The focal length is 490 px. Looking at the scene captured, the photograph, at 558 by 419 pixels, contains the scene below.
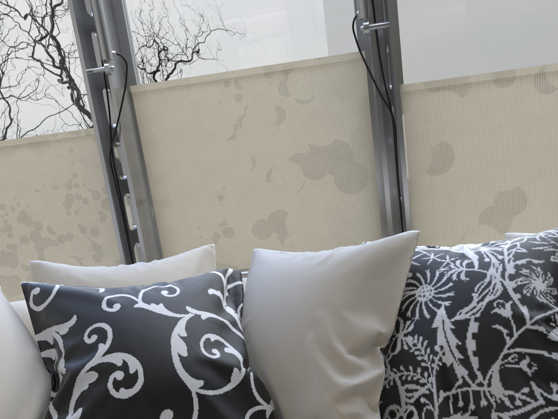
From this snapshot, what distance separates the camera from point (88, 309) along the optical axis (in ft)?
3.69

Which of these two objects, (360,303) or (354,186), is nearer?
(360,303)

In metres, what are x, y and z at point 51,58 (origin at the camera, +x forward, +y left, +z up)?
(2.80, 1.31, 0.87)

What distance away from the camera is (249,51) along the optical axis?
2662 millimetres

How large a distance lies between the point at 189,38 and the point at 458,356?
224 cm

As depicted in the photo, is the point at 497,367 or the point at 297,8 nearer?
the point at 497,367

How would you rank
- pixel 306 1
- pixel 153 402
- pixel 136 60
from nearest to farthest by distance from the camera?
pixel 153 402
pixel 306 1
pixel 136 60

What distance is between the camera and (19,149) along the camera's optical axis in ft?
9.43

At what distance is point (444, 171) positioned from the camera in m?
2.61

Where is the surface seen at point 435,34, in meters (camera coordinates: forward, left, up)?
(2.53, -0.81, 0.91)

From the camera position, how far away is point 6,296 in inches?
122

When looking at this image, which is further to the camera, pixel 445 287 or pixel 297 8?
pixel 297 8

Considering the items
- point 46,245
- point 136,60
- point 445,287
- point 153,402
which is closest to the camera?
point 153,402

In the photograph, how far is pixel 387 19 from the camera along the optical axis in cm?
233

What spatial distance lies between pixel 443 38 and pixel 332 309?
1907mm

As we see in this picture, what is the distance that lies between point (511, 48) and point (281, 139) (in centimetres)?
127

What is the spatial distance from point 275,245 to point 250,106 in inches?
31.3

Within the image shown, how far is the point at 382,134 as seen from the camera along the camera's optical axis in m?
2.46

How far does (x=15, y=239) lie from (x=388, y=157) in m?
2.30

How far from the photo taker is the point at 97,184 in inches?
113

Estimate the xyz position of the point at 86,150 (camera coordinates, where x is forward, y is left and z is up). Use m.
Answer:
(2.83, 1.12, 0.34)

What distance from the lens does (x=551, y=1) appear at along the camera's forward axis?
2432 mm

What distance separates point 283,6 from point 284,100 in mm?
493
